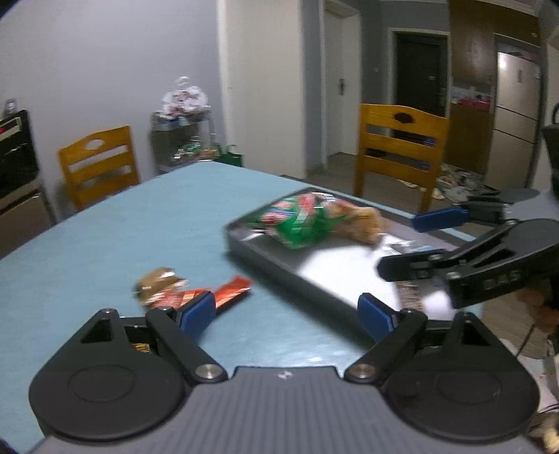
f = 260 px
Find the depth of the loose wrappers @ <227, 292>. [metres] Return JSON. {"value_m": 0.29}
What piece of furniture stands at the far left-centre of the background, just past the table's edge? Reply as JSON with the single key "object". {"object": "wooden chair"}
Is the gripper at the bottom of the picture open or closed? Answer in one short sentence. The gripper is open.
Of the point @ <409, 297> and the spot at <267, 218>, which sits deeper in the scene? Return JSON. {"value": "spot at <267, 218>"}
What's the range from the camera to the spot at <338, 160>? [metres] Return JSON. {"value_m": 3.19}
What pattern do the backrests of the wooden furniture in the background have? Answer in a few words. Horizontal slats
